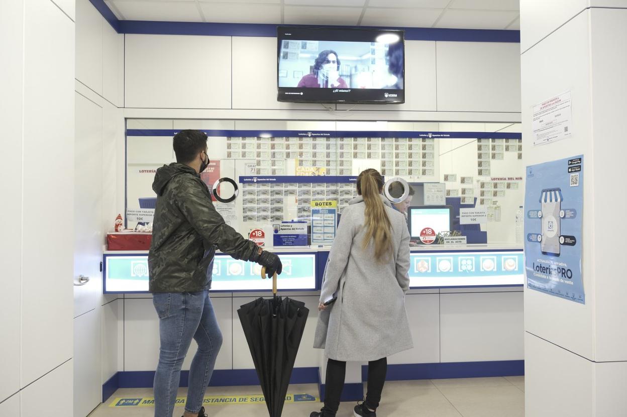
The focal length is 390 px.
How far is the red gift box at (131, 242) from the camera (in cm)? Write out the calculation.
Edge pixels: (106, 241), (151, 241)
Actual size: about 35.8 cm
Size in pixels = 151 - 106 = 45 px
Depth = focal length * actual size / size in pixels = 390 * 35.8 / 45 = 310.3 cm
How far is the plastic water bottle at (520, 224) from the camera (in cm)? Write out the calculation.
Edge pixels: (519, 205), (519, 244)
Actual size: about 36.2 cm
Size in pixels = 244 - 205 = 39 px
Depth = focal length * actual size / size in pixels = 390 * 36.2 / 39 = 362.0 cm
